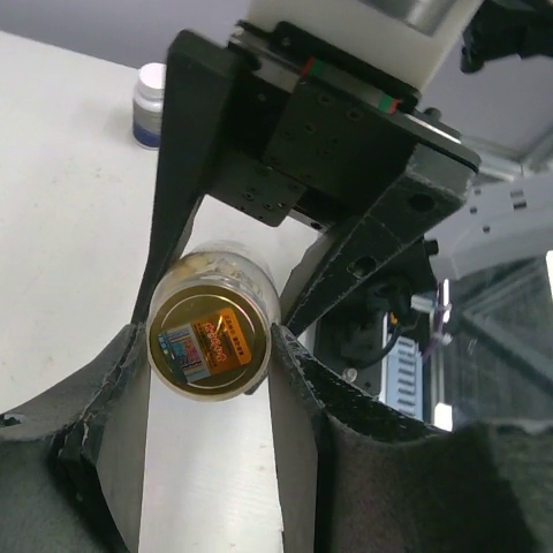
<question>Guess how far the pill bottle located at <151, 75> is from the lens. Answer in a sentence.</question>
<answer>The distance between the lens and the pill bottle located at <151, 75> is 18.4 inches.</answer>
<question>Is the gripper's aim off the pill bottle located at <151, 75> by no more than 1.9 inches?</question>
<answer>No.</answer>
